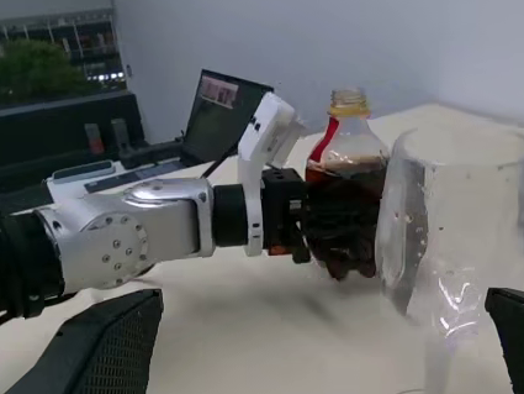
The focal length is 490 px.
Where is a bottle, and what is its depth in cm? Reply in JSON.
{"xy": [347, 179], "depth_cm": 36.0}
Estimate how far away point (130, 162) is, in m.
1.056
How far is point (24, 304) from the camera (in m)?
0.303
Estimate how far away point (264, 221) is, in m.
0.360
